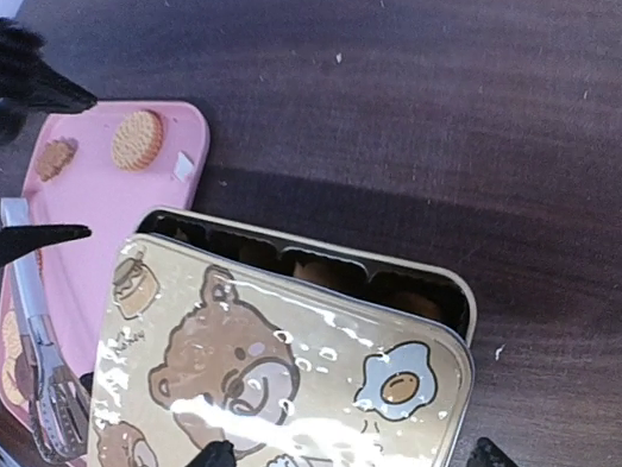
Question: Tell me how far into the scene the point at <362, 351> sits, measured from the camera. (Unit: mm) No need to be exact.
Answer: 149 mm.

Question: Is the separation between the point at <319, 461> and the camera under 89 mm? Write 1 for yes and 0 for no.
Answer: 0

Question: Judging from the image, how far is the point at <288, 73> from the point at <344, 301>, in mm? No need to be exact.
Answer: 174 mm.

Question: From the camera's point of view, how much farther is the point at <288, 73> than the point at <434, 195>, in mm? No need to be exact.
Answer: 46 mm.

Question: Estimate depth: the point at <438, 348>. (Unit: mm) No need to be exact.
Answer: 139 mm.

